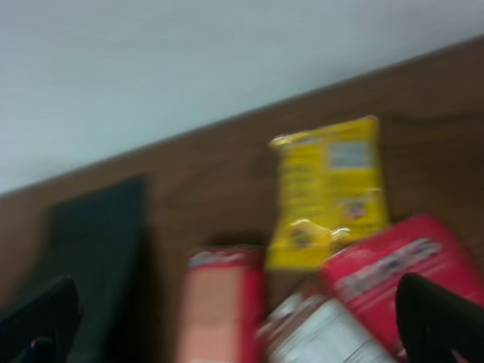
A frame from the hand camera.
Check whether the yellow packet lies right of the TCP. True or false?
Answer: true
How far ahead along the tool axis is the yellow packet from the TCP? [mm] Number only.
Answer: 244
